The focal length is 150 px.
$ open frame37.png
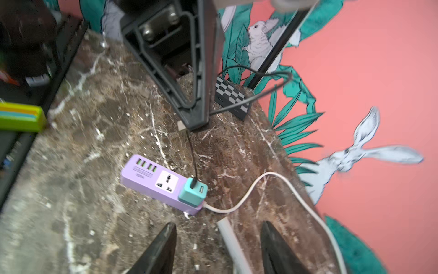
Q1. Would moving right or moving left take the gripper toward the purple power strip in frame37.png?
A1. left

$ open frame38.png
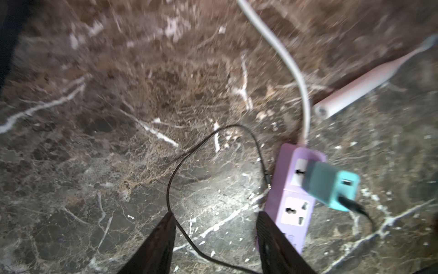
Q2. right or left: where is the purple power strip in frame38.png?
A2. right

